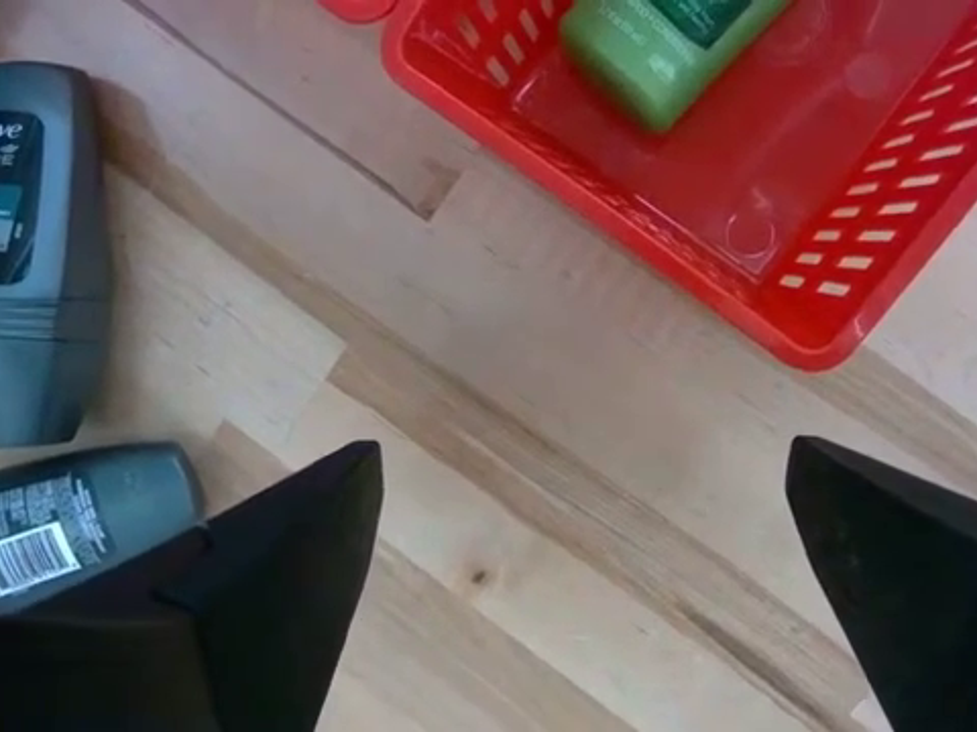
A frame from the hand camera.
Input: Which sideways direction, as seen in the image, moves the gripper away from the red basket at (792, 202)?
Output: left
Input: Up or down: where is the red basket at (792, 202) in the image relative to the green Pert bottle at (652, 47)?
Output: down
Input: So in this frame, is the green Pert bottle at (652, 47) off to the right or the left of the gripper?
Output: right
